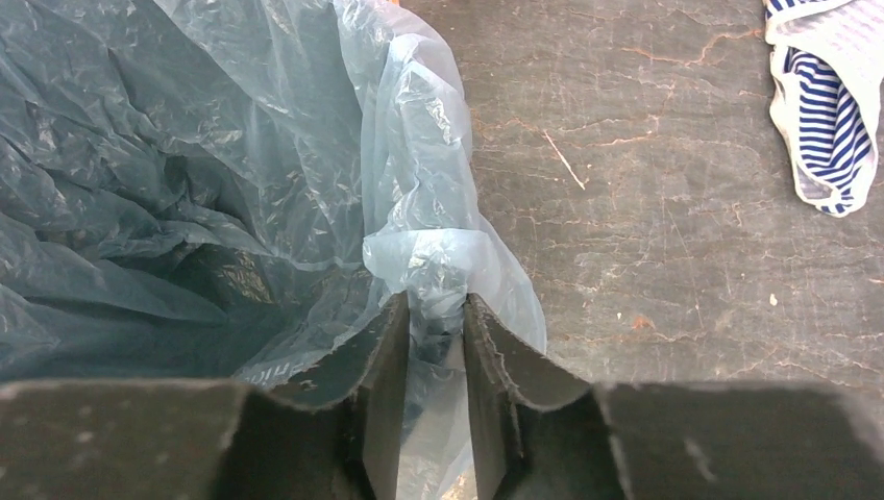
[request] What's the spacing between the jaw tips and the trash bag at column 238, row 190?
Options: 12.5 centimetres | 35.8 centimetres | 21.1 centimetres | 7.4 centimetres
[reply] 21.1 centimetres
